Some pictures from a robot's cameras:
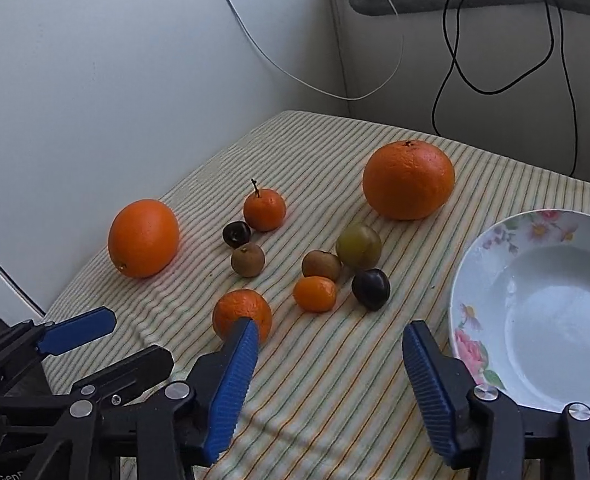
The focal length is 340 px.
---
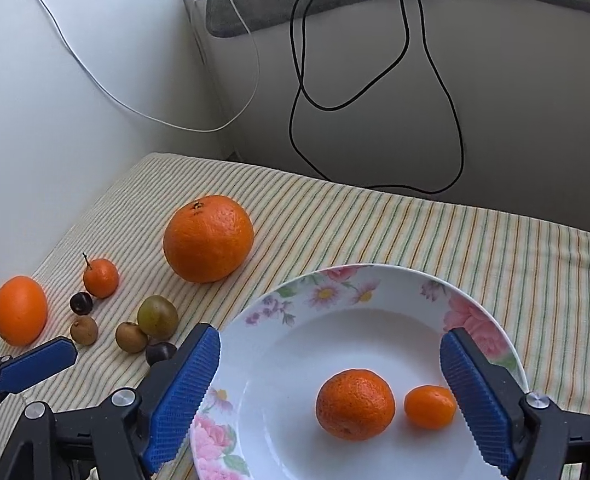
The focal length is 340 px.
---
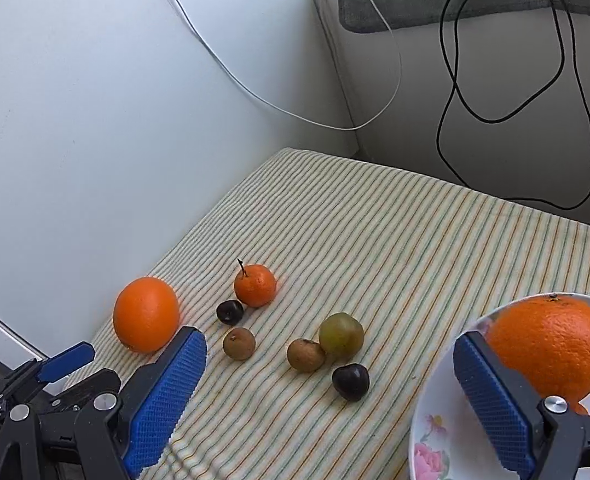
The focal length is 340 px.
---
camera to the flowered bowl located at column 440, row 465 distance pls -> 137 mm
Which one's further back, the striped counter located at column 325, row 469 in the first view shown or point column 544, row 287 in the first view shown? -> point column 544, row 287 in the first view shown
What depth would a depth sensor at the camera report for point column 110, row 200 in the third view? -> 339 mm
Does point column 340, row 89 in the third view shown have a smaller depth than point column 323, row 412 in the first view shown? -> no
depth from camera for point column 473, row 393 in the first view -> 68 mm
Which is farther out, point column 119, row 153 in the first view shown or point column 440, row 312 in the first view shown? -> point column 119, row 153 in the first view shown
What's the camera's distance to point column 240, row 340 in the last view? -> 251 mm
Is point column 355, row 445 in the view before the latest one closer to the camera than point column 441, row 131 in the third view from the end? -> yes
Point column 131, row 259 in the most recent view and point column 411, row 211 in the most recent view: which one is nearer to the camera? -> point column 411, row 211 in the most recent view
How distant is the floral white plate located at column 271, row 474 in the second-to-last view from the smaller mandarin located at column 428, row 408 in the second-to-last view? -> 91 mm
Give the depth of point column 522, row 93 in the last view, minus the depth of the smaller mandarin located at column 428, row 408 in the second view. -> 174 mm
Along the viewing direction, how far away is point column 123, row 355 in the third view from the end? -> 240 mm
